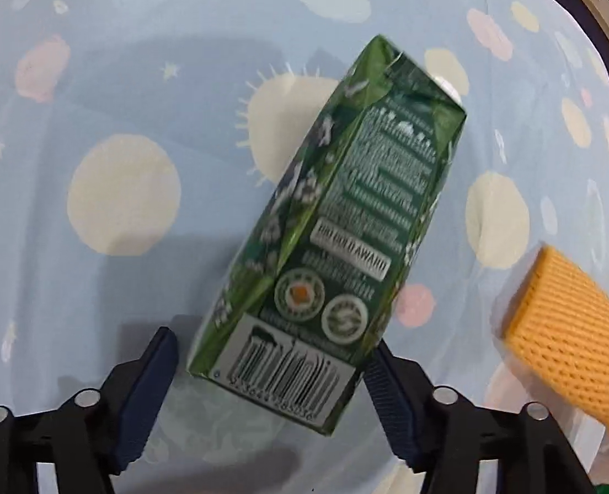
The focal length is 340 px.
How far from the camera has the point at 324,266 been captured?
93 millimetres

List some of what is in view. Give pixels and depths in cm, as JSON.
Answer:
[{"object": "blue spotted tablecloth", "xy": [98, 47], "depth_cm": 12.3}, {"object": "green drink carton", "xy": [335, 245], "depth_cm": 9.3}]

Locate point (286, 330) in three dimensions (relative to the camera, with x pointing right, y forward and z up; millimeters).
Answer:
(-5, 91, -23)

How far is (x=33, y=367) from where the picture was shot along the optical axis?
0.325 feet

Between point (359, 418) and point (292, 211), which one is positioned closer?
point (292, 211)

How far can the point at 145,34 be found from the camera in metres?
0.130

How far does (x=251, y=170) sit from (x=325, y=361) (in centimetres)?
7.9

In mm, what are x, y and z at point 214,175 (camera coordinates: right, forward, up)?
(-35, 129, 28)

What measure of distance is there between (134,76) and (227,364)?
0.423 ft

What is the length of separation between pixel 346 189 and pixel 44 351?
129 millimetres

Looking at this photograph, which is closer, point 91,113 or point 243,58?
point 91,113

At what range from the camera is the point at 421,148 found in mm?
99

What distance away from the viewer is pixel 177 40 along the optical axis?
13.3 cm

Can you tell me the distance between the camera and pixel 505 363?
152mm

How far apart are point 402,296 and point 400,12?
0.557 feet

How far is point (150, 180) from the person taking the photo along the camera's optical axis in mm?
122

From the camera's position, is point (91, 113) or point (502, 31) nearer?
point (91, 113)

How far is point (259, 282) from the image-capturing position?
0.295 ft
